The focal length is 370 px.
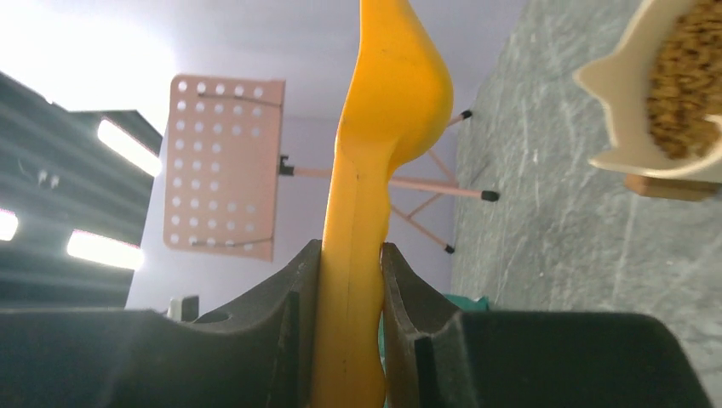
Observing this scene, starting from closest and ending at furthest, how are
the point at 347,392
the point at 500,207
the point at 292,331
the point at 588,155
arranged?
1. the point at 292,331
2. the point at 347,392
3. the point at 588,155
4. the point at 500,207

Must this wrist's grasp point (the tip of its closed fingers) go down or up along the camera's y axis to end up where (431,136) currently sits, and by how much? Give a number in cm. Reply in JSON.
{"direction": "up", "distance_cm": 4.5}

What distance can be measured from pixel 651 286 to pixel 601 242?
73 mm

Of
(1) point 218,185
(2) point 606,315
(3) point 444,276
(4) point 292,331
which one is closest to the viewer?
(2) point 606,315

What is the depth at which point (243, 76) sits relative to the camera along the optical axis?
0.941 m

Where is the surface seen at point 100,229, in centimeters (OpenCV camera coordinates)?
(-193.0, 19.3, 263.7)

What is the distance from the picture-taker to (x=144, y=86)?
103.0 centimetres

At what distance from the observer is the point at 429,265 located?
1.003 m

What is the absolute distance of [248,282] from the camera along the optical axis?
1.005 meters

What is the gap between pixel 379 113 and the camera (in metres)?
0.139

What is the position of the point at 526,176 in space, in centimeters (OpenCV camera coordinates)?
(23.2, -3.8, 53.8)

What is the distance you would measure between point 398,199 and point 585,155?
27.08 inches

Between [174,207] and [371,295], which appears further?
[174,207]

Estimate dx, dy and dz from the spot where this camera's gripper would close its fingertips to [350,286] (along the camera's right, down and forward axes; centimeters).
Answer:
(0.0, 0.8, -3.2)

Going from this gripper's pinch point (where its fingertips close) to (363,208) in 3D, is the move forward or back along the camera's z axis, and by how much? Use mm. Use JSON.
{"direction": "back", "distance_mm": 21}

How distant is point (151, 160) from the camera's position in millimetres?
3052

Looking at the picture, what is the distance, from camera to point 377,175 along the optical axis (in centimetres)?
13.3

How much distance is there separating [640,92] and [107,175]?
124.05 inches

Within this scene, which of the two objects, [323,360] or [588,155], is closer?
[323,360]

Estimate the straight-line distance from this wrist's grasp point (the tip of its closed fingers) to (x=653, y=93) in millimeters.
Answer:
246

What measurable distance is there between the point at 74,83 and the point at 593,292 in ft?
4.411

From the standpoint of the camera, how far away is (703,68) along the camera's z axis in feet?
0.699

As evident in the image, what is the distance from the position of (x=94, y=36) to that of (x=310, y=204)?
63.6cm

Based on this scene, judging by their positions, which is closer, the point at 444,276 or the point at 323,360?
the point at 323,360

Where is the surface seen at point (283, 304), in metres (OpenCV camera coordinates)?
(-0.019, 0.023, 0.081)

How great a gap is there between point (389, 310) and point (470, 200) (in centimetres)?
79.6

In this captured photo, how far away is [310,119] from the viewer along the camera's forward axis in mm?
1130
